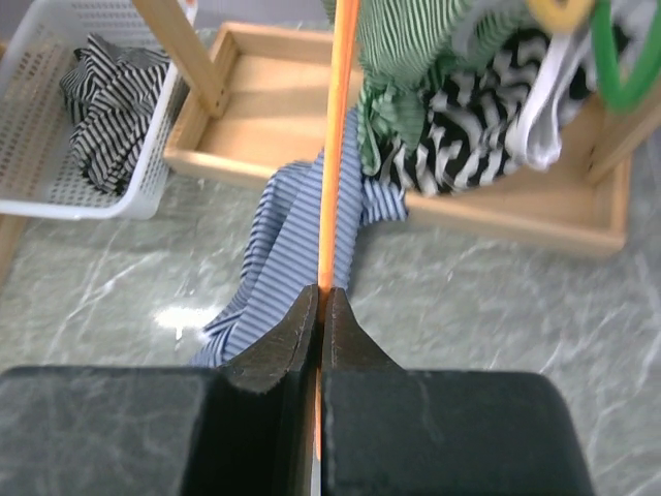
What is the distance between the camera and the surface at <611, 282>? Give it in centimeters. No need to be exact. 47 centimetres
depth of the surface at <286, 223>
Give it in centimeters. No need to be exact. 47 centimetres
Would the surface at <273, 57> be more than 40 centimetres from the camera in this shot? yes
